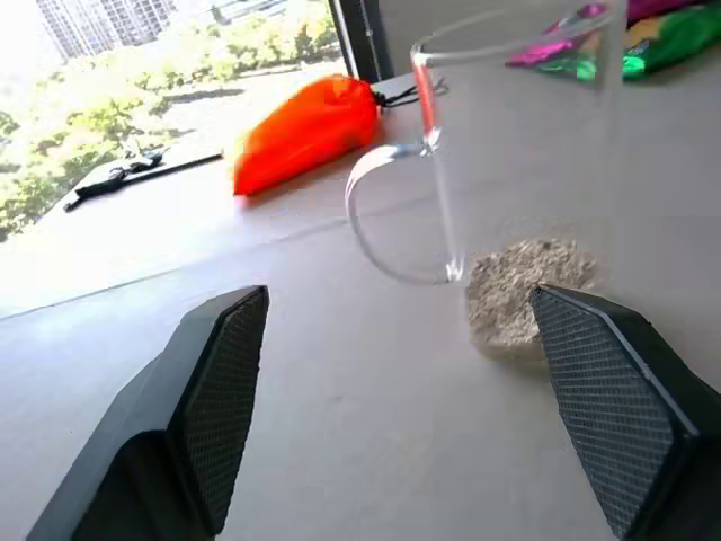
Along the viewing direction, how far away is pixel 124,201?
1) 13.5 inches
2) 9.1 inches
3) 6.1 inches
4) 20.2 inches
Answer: 4)
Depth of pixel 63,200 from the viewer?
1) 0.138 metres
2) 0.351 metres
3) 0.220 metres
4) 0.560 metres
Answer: 4)
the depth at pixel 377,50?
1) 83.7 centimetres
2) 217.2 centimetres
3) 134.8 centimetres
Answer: 1)
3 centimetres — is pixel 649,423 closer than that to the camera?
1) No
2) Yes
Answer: 1)
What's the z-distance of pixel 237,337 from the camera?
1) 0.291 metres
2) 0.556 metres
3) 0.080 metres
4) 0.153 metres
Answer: 3)
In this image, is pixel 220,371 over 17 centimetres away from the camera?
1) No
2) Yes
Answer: 1)
